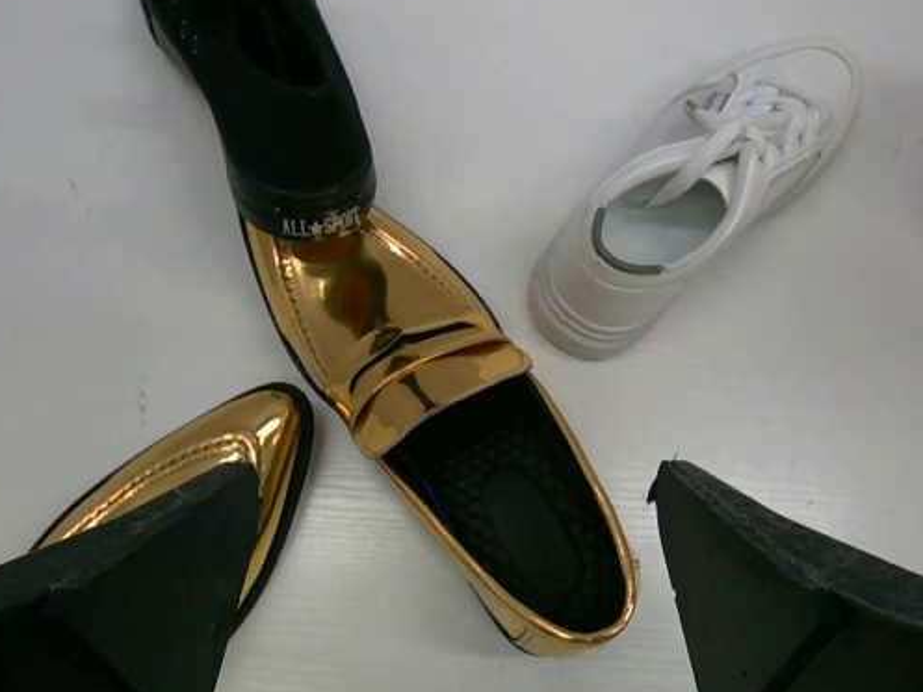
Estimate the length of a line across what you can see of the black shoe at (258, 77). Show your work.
True span ≈ 6.1 cm
Edge pixels: (207, 100), (333, 45)
Apparent span = √((333 - 207)² + (100 - 45)²) = 137 px
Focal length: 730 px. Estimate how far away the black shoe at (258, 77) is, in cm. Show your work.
Depth = focal length × true span / apparent span = 730 × 6.1 / 137 = 32.5 cm
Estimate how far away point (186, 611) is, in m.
0.115
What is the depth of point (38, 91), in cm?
40.3
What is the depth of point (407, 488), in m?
0.300
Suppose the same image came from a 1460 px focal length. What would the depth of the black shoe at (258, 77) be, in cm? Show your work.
Depth = focal length × true span / apparent span = 1460 × 6.1 / 137 = 65.0 cm
